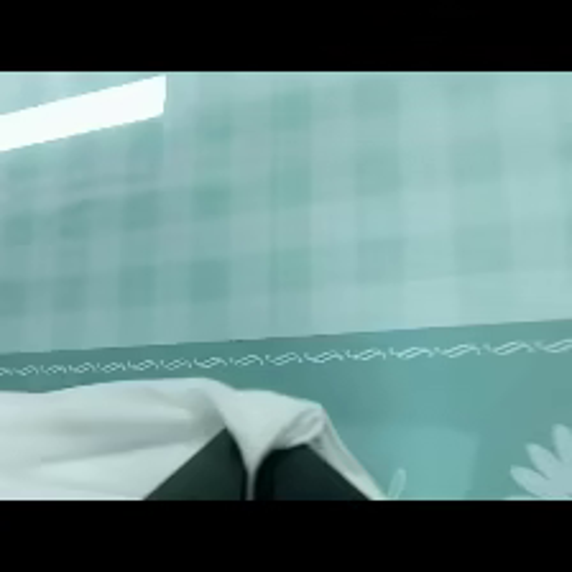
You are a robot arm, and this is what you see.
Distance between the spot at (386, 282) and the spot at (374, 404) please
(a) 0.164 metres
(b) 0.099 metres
(b)
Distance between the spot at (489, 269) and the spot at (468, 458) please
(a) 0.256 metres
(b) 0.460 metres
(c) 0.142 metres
(c)
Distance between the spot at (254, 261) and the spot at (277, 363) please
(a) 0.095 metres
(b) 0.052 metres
(a)
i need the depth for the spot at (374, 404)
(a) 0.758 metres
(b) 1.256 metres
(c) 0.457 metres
(c)
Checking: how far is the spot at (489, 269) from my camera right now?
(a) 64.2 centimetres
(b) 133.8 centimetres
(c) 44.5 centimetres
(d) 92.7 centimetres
(c)
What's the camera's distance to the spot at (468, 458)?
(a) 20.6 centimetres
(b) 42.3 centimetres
(b)
